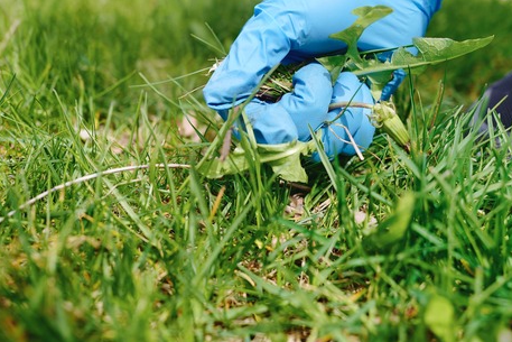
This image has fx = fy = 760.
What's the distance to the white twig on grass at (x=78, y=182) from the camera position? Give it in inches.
17.2
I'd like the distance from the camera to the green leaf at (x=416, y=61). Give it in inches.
18.5
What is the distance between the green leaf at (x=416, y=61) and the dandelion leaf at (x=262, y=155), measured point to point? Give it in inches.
4.5
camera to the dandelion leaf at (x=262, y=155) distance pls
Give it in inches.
17.1
